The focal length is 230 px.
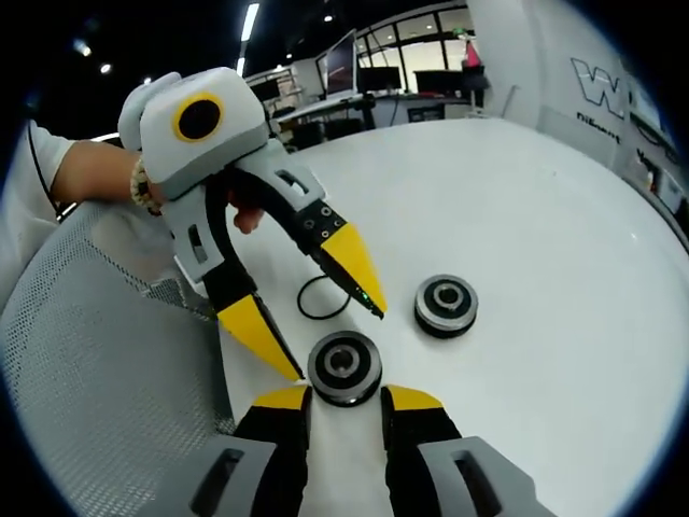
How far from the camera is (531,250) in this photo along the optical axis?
0.552ft

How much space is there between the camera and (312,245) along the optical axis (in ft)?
0.371

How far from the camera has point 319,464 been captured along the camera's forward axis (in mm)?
93

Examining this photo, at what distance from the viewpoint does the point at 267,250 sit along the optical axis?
0.775 ft

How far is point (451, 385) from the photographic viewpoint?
0.370ft

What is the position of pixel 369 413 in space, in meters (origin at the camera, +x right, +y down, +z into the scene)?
(0.013, 0.079, 0.112)

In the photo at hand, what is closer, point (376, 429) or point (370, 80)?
point (376, 429)

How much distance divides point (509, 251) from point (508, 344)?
3.81 inches

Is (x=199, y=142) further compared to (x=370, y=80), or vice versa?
(x=370, y=80)

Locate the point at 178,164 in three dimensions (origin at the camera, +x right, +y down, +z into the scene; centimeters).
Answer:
(-8.7, -5.7, 8.3)

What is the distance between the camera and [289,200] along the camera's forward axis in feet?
0.372

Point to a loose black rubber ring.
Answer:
[323,299]

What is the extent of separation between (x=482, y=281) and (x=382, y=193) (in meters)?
0.173

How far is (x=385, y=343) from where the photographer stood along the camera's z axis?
141 mm

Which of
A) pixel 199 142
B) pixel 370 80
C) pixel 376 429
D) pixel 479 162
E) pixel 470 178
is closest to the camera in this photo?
pixel 199 142

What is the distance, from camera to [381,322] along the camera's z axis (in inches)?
6.00

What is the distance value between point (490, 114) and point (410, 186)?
2223mm

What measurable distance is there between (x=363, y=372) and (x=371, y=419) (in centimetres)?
3.1
